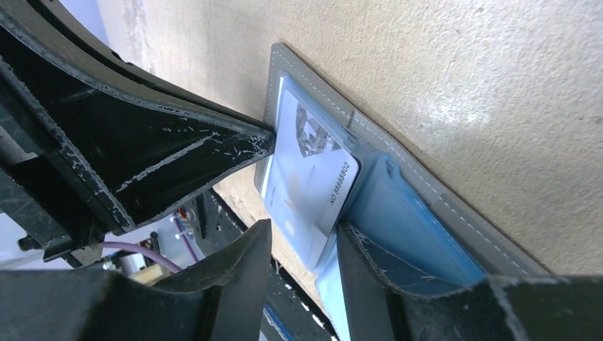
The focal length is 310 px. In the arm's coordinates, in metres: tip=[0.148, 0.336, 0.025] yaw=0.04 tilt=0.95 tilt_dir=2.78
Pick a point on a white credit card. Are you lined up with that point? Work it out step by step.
White credit card: at (313, 168)
Going straight down, the gripper lands at: (317, 222)
Error right in the image ≈ -0.004 m
Error up in the image ≈ 0.028 m
Image right, in the arm's axes = (cos(yaw), sin(yaw)) = (cos(0.04), sin(0.04)) = (0.999, 0.040)
Image up, in the arm's axes = (-sin(yaw), cos(yaw)) = (-0.040, 0.999)
Move = error right * image right + error up * image up = -0.004 * (0.999, 0.040) + 0.028 * (-0.040, 0.999) = (-0.005, 0.028) m
Goal = tip + move = (0.148, 0.336) + (-0.005, 0.028) = (0.143, 0.364) m
Length of the move = sqrt((-0.005)^2 + 0.028^2) = 0.028 m
Lined up (within 0.02 m)? 0.028 >= 0.02, so no
